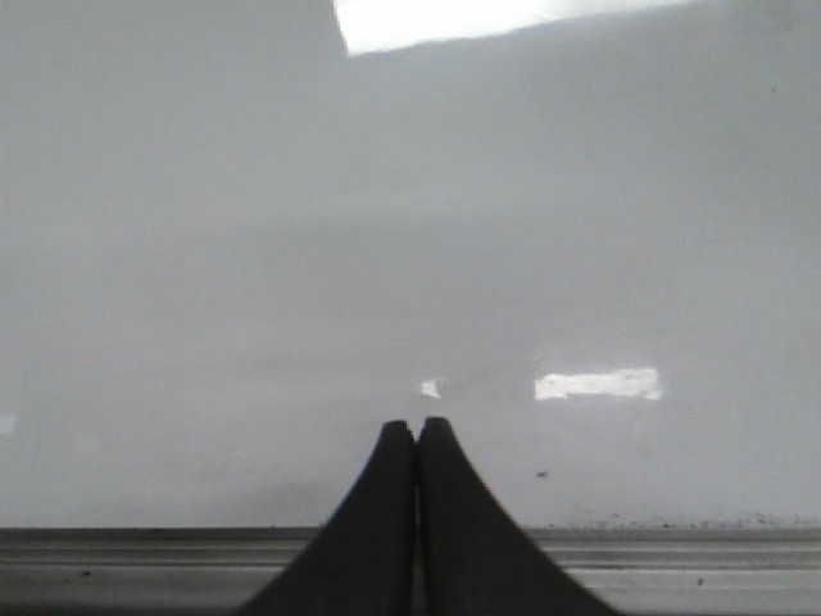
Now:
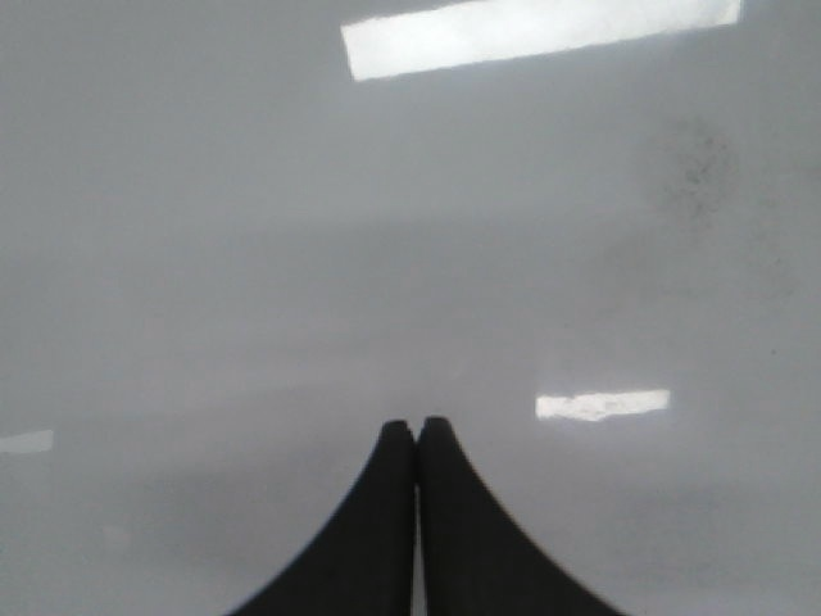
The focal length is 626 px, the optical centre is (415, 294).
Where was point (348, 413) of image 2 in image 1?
[299, 178]
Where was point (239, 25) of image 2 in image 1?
out of view
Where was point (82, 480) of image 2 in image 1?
[1, 259]
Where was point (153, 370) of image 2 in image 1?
[79, 135]
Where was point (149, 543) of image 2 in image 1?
[75, 326]
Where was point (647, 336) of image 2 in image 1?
[637, 79]
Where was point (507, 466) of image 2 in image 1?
[476, 230]
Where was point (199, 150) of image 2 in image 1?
out of view
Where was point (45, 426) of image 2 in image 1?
out of view
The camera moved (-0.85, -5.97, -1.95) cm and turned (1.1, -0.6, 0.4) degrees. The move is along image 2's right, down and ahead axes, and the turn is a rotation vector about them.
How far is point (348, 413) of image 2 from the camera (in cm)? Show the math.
Same point in image 1: (299, 178)
Lens distortion: small
Corrected for the turn = (299, 178) rotated by (-1.1, 0.6, -0.4) degrees = (305, 191)
Shift in y = 191 − 413 = -222 px
Pixels from centre = 191 − 294 = -103 px
Depth = (focal length × move down − pixels from centre × move ahead) / shift = (626 × (-5.97) − (-103) × (-1.95)) / (-222) = (-3737.22 − 200.85) / (-222) = -3938.07 / (-222) = 17.7 cm
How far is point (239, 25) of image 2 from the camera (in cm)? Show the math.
Same point in image 1: out of view, so can't triangulate
Depth by eye ≈ 19.0 cm
